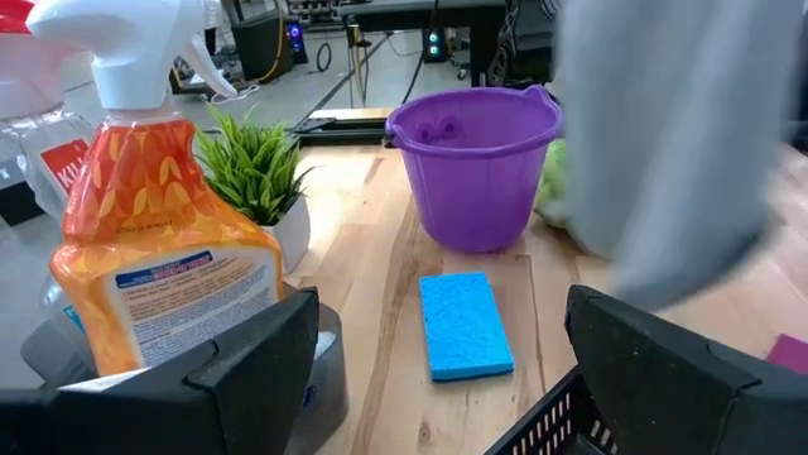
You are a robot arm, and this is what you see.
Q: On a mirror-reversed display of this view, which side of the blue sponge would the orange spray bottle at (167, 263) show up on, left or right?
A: right
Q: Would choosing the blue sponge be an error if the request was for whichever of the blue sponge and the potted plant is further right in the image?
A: no
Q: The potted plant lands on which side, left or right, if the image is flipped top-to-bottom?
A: left
